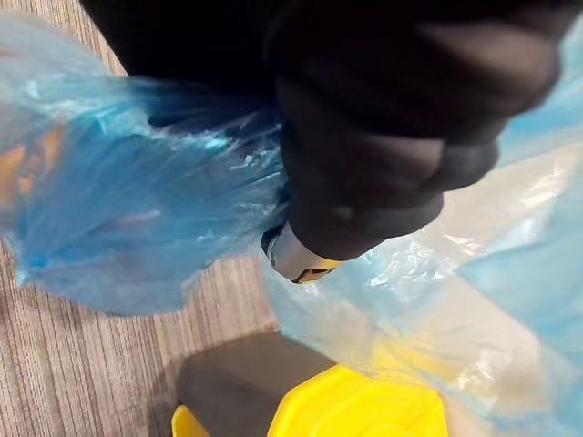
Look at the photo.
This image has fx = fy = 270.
**how far is it the spot at (104, 357) to the spot at (186, 386)
Use inches.**
6.7

**what depth is the spot at (56, 130) at
Use inches.**
3.6

**Measure how far the spot at (176, 153) and the spot at (342, 189) are from each other. Use inches.**
2.2

**Identify the one closer to the camera: the spot at (342, 189) or the spot at (186, 386).**
spot at (342, 189)

